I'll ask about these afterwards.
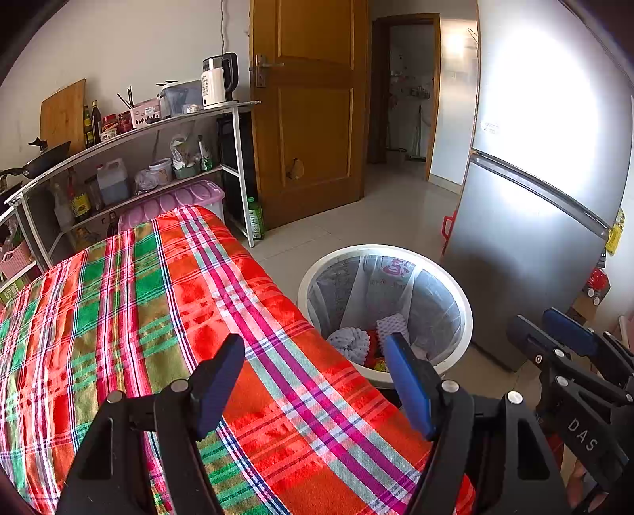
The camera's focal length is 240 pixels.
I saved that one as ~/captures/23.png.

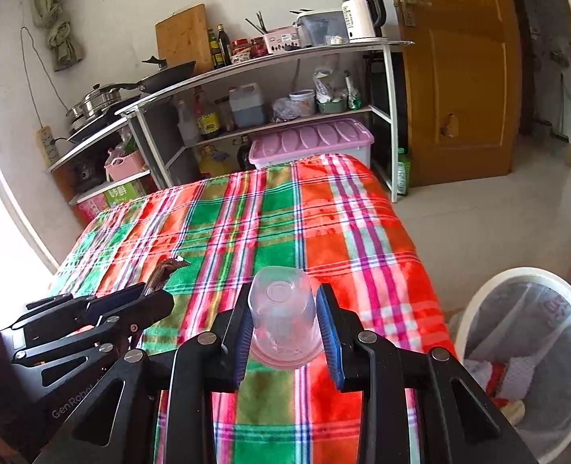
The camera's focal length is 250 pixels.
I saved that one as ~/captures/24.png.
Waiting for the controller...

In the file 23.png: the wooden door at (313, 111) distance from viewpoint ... 111.4 cm
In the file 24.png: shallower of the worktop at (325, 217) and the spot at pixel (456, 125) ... The worktop at (325, 217)
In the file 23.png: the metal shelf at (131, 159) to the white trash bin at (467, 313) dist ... 148.7 cm
